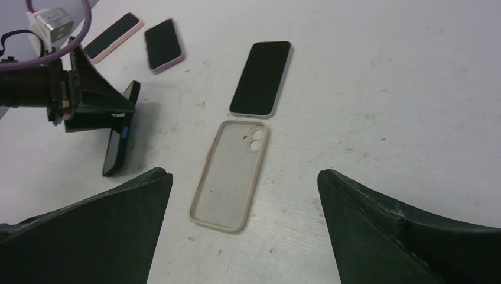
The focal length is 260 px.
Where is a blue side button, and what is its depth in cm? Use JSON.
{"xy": [126, 128], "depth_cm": 37.8}
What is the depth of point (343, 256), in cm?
11.3
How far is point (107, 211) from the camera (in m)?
0.085
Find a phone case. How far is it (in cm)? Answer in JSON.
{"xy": [225, 190], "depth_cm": 33.3}
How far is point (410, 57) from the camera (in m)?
0.351
